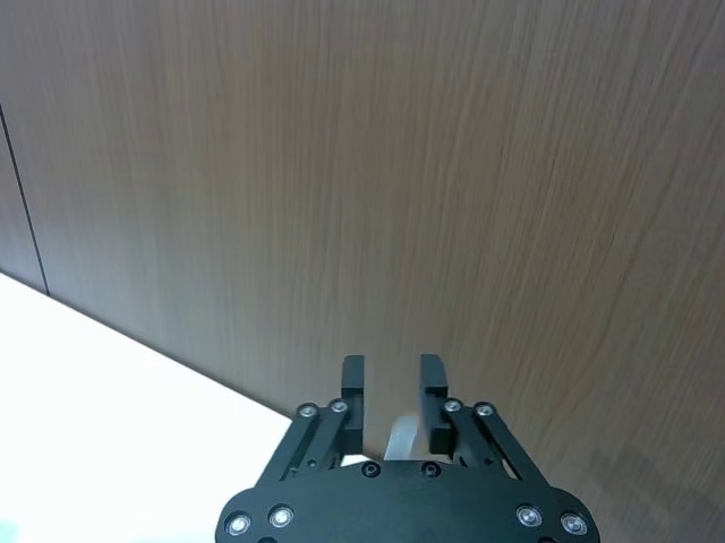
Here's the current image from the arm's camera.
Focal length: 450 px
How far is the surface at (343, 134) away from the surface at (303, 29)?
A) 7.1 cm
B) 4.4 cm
A) 7.1 cm
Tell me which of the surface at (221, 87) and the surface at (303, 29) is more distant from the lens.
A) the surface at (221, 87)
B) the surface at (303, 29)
A) the surface at (221, 87)
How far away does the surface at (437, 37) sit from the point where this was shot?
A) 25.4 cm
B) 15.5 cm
A) 25.4 cm
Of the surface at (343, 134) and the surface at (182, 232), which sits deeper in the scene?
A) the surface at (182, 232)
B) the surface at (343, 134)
A) the surface at (182, 232)
